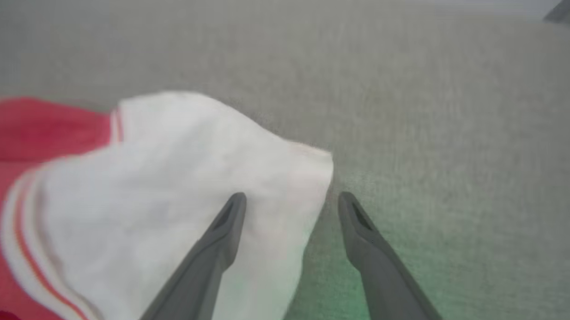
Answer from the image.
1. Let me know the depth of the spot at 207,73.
0.162 metres
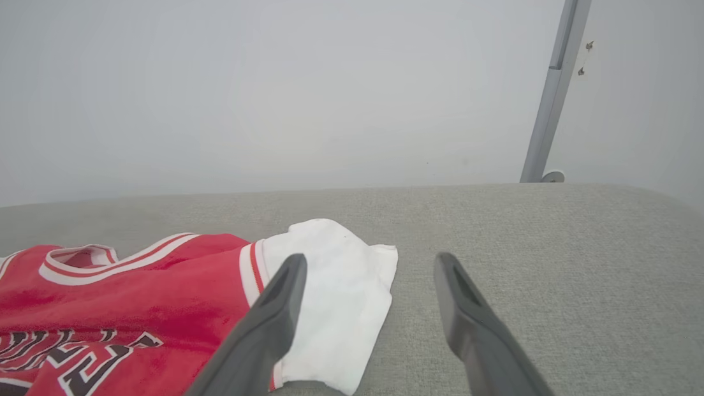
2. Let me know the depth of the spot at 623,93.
0.509 metres
